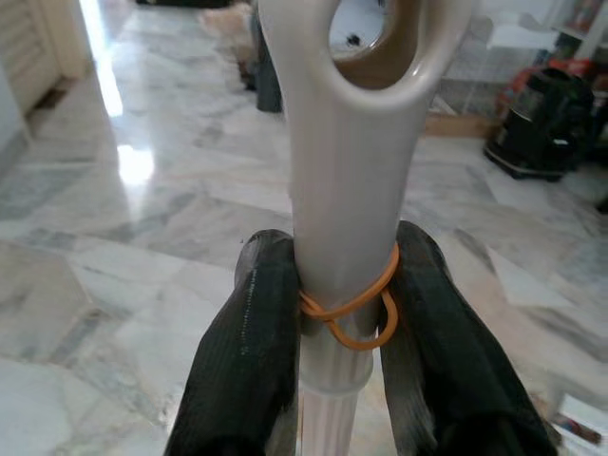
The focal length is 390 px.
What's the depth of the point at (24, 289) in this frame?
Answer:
36.4 in
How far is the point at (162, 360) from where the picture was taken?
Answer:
33.5 in
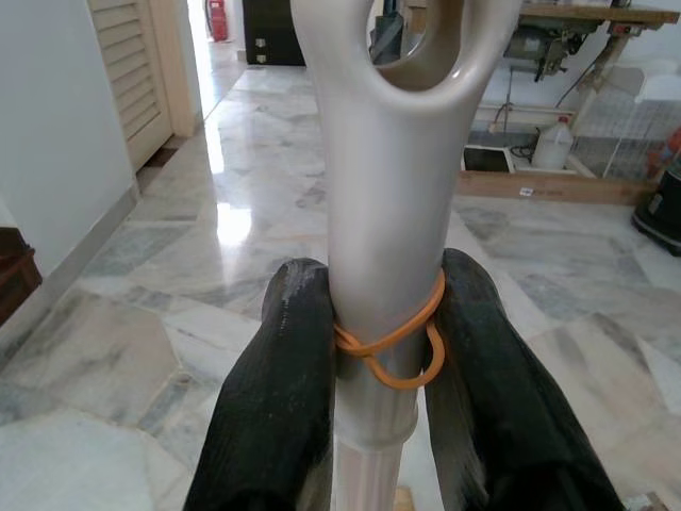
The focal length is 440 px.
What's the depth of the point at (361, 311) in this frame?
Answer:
3.0 in
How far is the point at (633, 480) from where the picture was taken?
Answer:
34.3 in
